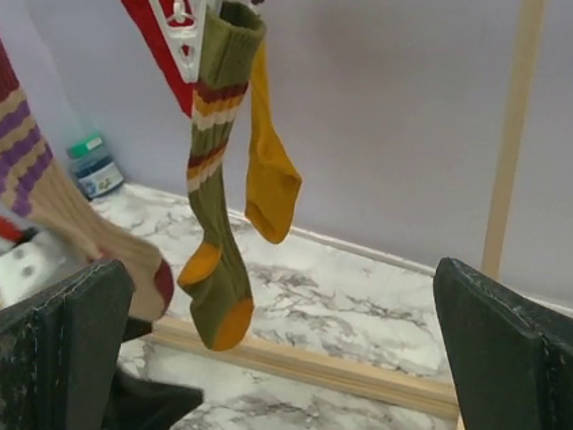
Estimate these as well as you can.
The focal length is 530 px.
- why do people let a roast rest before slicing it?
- resting helps the meat hold on to its juices when it's cut.
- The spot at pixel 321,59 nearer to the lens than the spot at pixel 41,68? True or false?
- True
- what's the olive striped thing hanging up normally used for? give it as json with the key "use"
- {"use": "keeping a foot warm and covered"}
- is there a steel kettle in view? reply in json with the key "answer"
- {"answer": "no"}
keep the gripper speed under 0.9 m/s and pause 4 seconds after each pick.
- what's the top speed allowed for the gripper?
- under 0.9 m/s
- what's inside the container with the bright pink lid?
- the lid is green, not pink, and i can't tell for sure what's inside.
